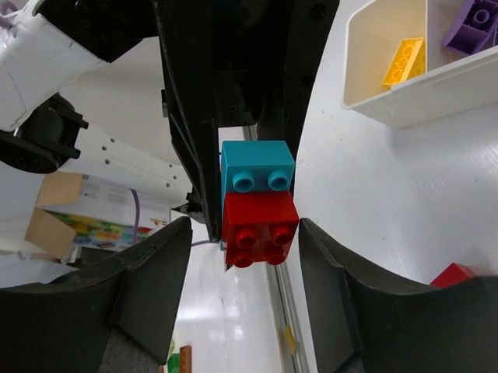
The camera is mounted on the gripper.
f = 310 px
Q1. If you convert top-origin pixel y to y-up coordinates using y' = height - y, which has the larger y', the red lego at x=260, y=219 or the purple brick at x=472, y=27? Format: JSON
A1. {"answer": "the purple brick"}

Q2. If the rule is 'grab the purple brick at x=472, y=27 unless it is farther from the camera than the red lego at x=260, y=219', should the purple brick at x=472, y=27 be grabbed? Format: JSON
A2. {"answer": "no"}

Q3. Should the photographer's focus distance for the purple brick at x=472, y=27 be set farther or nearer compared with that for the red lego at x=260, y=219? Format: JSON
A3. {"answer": "farther"}

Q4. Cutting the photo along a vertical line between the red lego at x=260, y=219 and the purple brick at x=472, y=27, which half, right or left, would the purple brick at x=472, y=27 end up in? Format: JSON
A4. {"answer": "right"}

